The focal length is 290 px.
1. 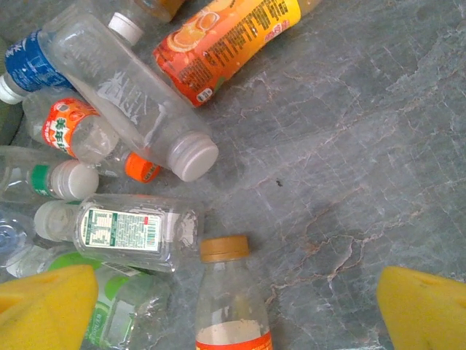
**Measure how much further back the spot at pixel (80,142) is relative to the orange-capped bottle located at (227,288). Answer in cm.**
~4.7 cm

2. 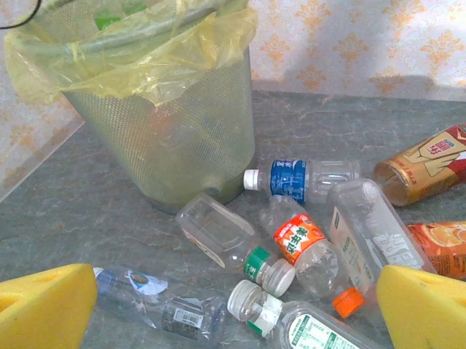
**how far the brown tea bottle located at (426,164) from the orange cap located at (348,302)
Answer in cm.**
~20.3 cm

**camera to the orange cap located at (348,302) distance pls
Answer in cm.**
~28.7 cm

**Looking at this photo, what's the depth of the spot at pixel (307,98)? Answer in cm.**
~60.0 cm

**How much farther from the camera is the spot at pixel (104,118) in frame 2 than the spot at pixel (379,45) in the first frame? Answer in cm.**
5.6 cm

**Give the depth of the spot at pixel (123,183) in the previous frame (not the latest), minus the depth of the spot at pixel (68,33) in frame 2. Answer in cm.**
-6.7 cm

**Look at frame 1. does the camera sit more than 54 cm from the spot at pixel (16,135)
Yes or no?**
no

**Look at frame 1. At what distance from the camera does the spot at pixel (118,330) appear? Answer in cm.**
~22.1 cm

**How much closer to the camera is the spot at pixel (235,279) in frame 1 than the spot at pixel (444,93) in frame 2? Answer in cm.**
30.3 cm

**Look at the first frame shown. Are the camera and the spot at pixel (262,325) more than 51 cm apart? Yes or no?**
no

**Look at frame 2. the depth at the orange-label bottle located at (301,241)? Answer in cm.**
~32.0 cm

